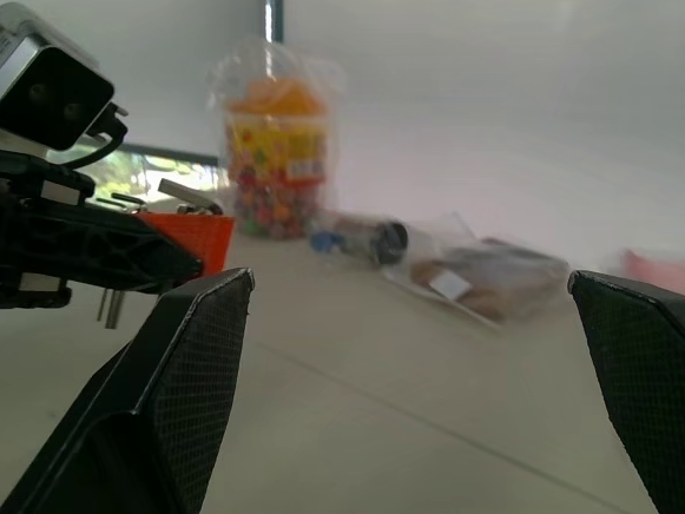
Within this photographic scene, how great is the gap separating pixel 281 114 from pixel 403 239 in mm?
234

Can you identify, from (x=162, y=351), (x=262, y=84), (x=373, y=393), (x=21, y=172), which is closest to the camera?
(x=162, y=351)

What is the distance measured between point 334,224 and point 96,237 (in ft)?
1.643

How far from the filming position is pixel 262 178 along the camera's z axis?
2.086ft

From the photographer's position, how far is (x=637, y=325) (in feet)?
0.253

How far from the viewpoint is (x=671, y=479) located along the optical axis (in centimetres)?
6.8

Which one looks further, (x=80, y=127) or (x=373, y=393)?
(x=373, y=393)

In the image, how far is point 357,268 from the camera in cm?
59.2

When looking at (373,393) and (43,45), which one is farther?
(373,393)

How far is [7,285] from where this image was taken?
0.557 feet

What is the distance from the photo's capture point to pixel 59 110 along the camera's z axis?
190 mm

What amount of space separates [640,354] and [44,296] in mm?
194

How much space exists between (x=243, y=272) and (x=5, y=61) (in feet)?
0.479

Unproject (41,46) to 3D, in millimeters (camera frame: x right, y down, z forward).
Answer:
(-112, -79, 175)

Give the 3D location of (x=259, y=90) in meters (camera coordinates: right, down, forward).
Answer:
(-0.105, -0.213, 0.596)

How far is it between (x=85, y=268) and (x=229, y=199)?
1.654 feet

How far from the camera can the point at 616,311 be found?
8.4cm

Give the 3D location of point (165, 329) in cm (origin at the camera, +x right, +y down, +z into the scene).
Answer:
(-2.7, 1.1, 7.0)

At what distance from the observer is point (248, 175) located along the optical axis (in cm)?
63.1

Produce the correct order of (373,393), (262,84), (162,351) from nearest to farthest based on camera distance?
(162,351), (373,393), (262,84)

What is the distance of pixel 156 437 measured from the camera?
0.198 feet

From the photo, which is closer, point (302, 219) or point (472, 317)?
point (472, 317)

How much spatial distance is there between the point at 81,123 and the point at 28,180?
0.142 ft
